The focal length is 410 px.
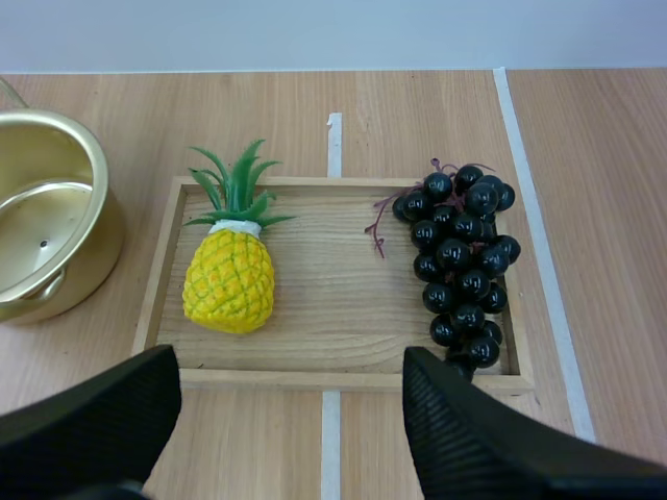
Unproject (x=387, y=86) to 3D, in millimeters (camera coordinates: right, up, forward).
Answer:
(48, 165, 397)

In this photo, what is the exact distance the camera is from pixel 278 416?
0.886ft

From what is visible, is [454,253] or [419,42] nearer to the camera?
[454,253]

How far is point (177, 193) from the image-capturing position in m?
0.321

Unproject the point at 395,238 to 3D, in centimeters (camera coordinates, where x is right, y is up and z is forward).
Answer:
(4.5, 1.3, 31.6)

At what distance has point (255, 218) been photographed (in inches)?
10.90

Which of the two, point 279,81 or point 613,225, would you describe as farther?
point 279,81

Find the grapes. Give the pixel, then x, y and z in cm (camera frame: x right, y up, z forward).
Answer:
(464,260), at (7.9, -0.4, 25.2)

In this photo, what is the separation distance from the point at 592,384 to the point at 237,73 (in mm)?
414

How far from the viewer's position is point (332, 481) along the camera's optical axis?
253 millimetres

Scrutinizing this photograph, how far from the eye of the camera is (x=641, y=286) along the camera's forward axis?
30.3 cm

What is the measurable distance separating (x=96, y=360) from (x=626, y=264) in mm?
406

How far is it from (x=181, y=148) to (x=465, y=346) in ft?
0.977

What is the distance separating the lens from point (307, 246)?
31.5 centimetres

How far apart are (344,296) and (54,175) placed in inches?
10.78

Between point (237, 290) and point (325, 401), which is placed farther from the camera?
point (325, 401)

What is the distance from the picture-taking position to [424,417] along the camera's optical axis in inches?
3.69

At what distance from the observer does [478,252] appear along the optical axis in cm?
26.0

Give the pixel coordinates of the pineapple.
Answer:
[230, 279]
